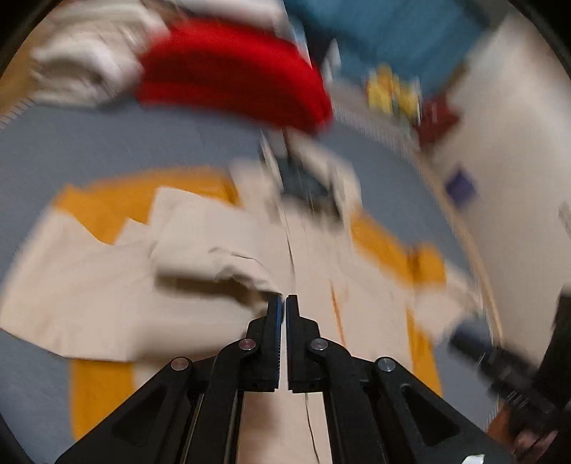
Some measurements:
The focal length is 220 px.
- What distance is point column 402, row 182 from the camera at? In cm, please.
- 83.1 cm
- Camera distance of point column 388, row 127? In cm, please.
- 106.4 cm
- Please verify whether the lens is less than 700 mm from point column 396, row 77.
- no
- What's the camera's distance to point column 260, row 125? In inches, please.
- 22.7 in
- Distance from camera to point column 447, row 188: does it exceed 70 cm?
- yes
